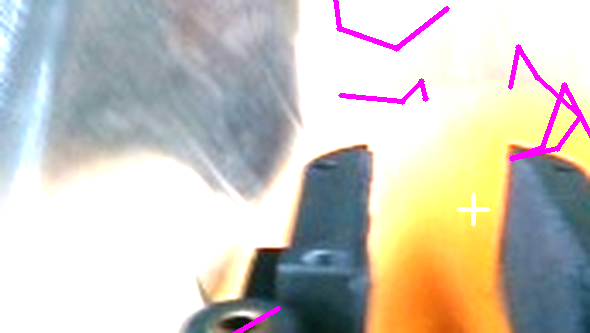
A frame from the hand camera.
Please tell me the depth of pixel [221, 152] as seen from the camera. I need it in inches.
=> 10.2 inches
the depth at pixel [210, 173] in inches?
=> 10.5 inches
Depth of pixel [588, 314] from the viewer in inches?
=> 2.8 inches
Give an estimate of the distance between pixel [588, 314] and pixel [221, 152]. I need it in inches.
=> 7.8 inches
